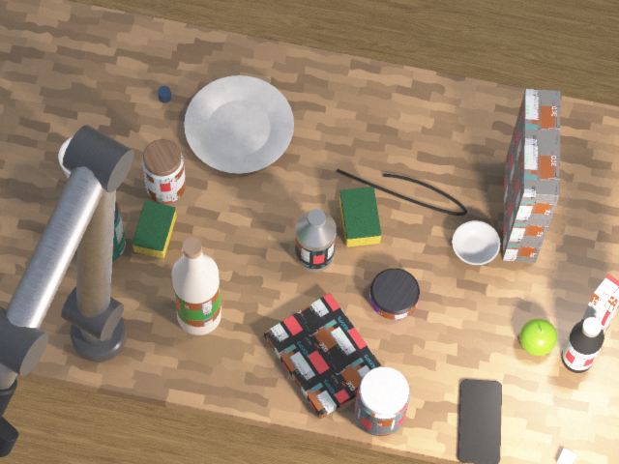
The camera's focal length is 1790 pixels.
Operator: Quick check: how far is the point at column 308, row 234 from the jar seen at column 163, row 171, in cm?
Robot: 27 centimetres
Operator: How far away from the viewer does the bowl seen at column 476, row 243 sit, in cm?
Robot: 315 centimetres
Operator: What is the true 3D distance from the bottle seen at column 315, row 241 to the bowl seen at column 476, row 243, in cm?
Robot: 31 centimetres
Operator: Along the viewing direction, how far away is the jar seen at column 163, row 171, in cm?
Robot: 306 centimetres
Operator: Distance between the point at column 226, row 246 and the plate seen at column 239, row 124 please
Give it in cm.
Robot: 24 centimetres
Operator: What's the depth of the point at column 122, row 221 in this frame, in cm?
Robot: 306 centimetres
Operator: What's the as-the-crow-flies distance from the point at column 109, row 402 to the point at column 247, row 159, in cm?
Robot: 84 centimetres
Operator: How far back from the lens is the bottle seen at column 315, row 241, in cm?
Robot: 302 centimetres
